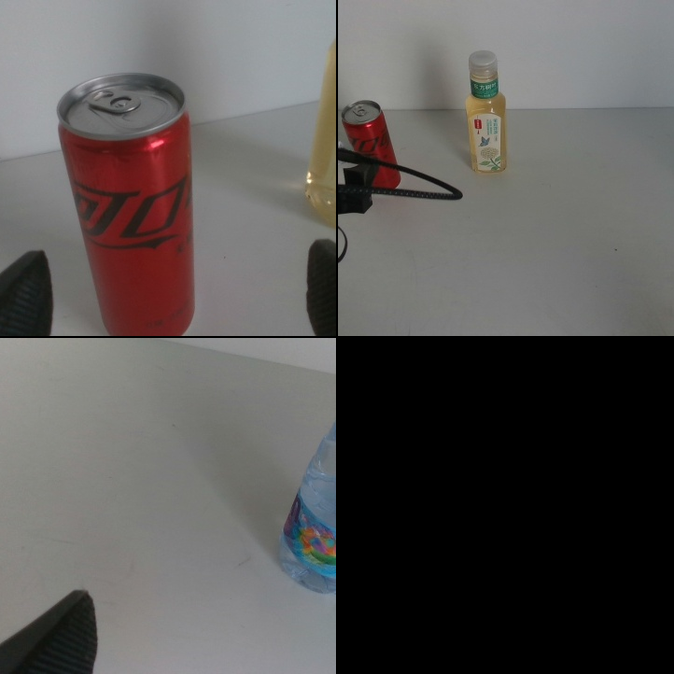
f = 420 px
nearest pick (pixel (x=102, y=534), pixel (x=265, y=449)):
Pixel (x=102, y=534)
farthest of pixel (x=156, y=641) and pixel (x=132, y=435):
Pixel (x=132, y=435)
camera range to pixel (x=209, y=361):
21.7 inches
pixel (x=178, y=436) distance to camera:
16.1 inches
pixel (x=229, y=371) range from camera:
21.1 inches
spatial distance pixel (x=132, y=435) to pixel (x=156, y=641):
8.4 inches
